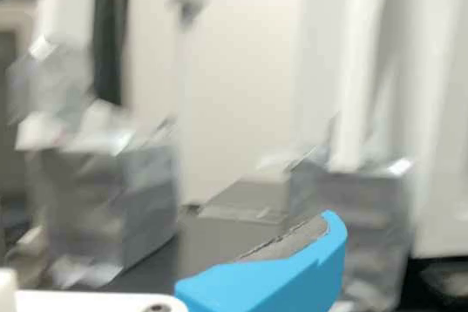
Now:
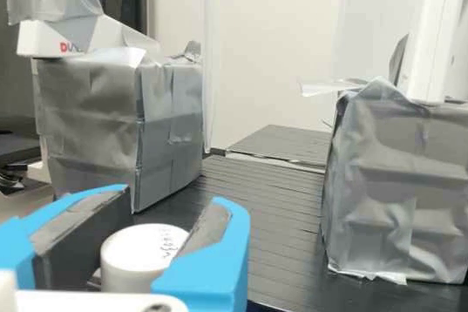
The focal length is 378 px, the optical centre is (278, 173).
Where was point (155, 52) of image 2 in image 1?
[133, 134]
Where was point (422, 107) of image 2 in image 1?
[342, 175]
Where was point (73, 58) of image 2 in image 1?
[66, 148]
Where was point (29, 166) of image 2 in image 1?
[22, 237]
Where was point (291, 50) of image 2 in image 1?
[258, 108]
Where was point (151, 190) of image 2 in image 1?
[132, 251]
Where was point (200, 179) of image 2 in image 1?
[176, 238]
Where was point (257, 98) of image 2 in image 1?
[229, 153]
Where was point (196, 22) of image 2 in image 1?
[169, 87]
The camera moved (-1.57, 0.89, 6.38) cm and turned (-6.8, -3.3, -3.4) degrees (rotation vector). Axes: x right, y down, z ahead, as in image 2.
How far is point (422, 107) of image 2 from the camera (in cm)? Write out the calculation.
Match in image 1: (342, 175)
Lens distortion: small
Corrected for the turn = (342, 175) rotated by (6.8, 3.3, 3.4) degrees = (366, 134)
Parallax in x = 366 - 422 = -56 px
Pixels from centre = 366 - 278 = 88 px
Depth = (focal length * move right - pixels from centre * move ahead) / parallax = (378 * (-1.57) - 88 * 6.38) / (-56) = (-593.46 - 561.44) / (-56) = -1154.9 / (-56) = 20.6 cm
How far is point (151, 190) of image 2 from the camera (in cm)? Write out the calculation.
Match in image 1: (132, 251)
Lens distortion: small
Corrected for the turn = (132, 251) rotated by (6.8, 3.3, 3.4) degrees = (156, 196)
Parallax in y = 196 - 190 = 6 px, too small to triangulate
Depth by eye: about 30.5 cm
